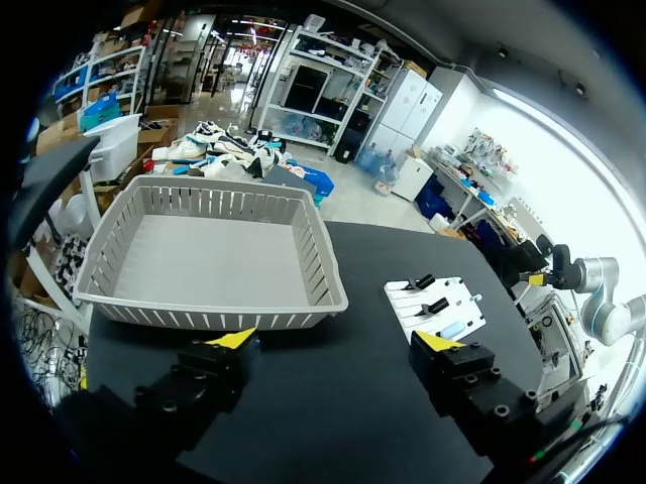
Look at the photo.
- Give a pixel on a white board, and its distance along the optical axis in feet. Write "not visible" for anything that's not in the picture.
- (403, 300), 1.3 ft
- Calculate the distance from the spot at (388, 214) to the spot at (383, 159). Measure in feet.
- 3.6 ft.
